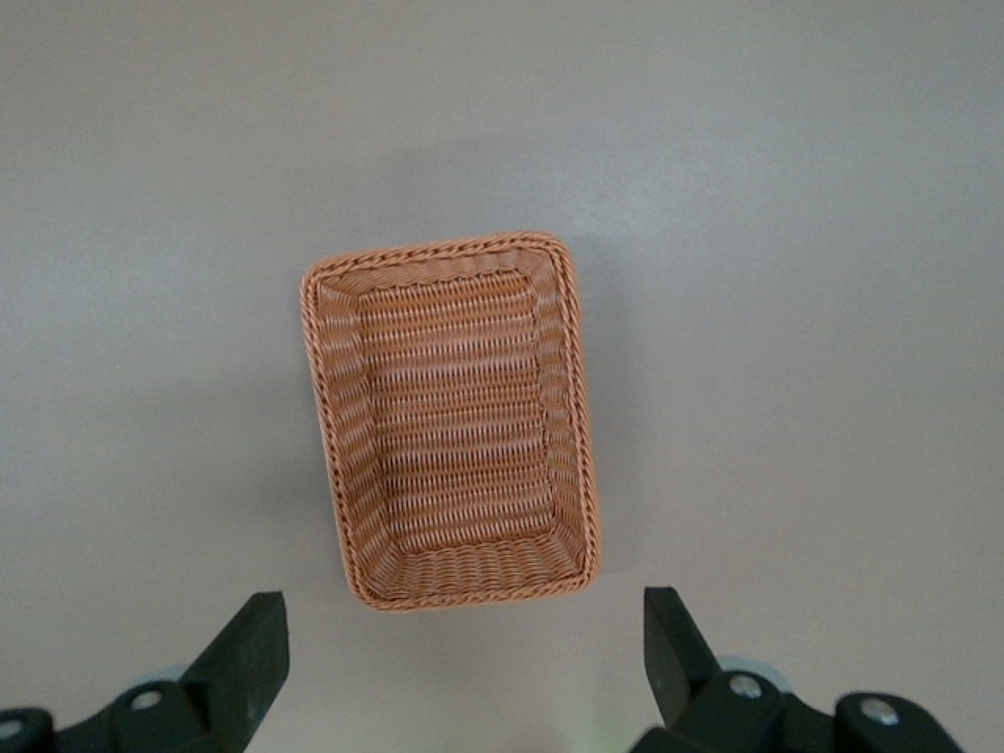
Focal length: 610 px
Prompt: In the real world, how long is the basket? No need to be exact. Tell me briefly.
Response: About 34 centimetres, I think.

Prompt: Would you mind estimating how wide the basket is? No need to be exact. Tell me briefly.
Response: My estimate is 24 centimetres.

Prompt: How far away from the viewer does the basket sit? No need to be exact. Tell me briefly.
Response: Its depth is about 60 centimetres.

